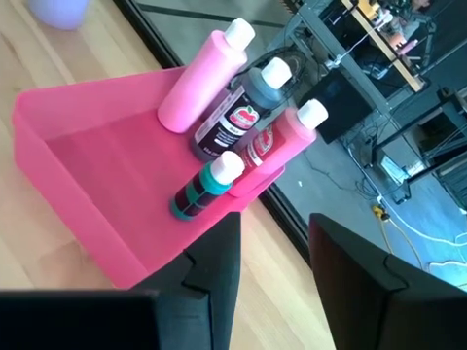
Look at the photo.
Checking alignment with the pink tray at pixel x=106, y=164: does the arm go left or right? Answer in a sentence.
Answer: Pretty sure it's left.
How much do I need to move up or down, in my own frame, to center the gripper on the tall pink bottle at pixel x=221, y=58? [cm] Tell me briefly.
Answer: About 5.1 cm up.
Say the depth of the pink tray. [cm] Answer in a sentence.
Answer: The pink tray sits about 33.4 cm away.
How much farther forward along the approach axis is the tall pink bottle at pixel x=221, y=58 than the fingertips? [cm] Tell me briefly.
Answer: The tall pink bottle at pixel x=221, y=58: 26.9 cm.
Does reaching the tall pink bottle at pixel x=221, y=58 mean moving the hand left or right? Tell me briefly.
Answer: The tall pink bottle at pixel x=221, y=58? left.
